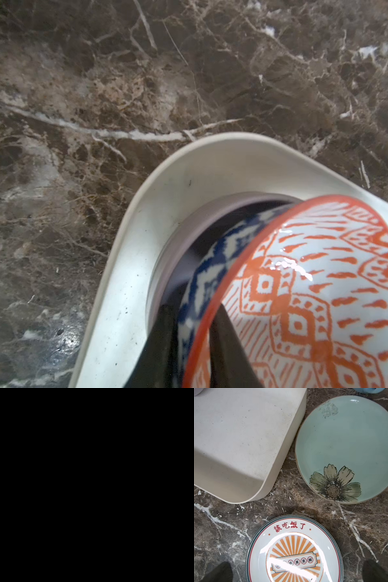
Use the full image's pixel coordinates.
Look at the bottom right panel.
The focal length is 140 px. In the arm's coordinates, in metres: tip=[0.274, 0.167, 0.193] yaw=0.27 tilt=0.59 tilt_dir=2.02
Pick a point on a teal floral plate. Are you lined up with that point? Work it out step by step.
Teal floral plate: pixel (349, 440)
Going straight down, the gripper lands at: (306, 529)
Offset right in the picture ≈ 0.088 m
Offset up in the picture ≈ 0.165 m
Picture right, in the arm's axes = (cos(yaw), sin(yaw)) = (cos(0.27), sin(0.27)) = (0.964, 0.267)
Picture up, in the arm's axes = (-sin(yaw), cos(yaw)) = (-0.267, 0.964)
Move = offset right * picture right + offset up * picture up = 0.088 * (0.964, 0.267) + 0.165 * (-0.267, 0.964) = (0.041, 0.183) m
Target = tip + move = (0.274, 0.167) + (0.041, 0.183) = (0.315, 0.350) m
Length of the move = sqrt(0.041^2 + 0.183^2) = 0.188 m
Lined up (within 0.02 m)? 0.188 >= 0.02, so no
